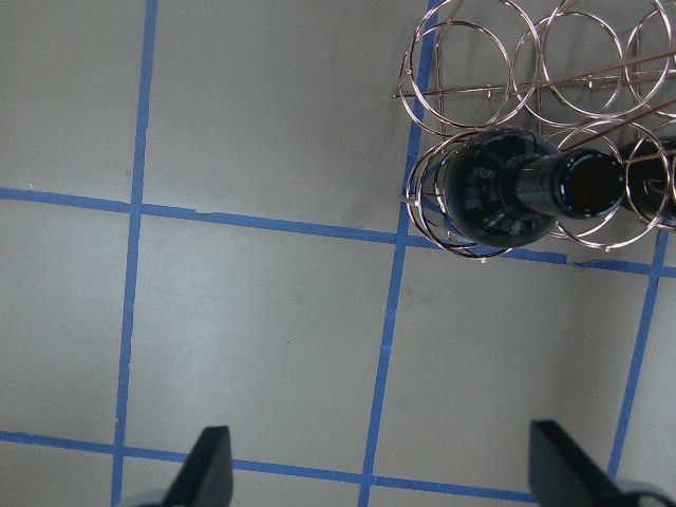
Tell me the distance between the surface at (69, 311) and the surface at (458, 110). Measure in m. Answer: 0.404
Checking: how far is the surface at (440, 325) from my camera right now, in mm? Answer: 458
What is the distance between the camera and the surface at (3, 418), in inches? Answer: 18.6
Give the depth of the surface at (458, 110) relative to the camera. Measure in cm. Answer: 43.1
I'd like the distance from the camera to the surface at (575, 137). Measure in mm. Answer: 433
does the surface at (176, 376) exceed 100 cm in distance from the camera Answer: no
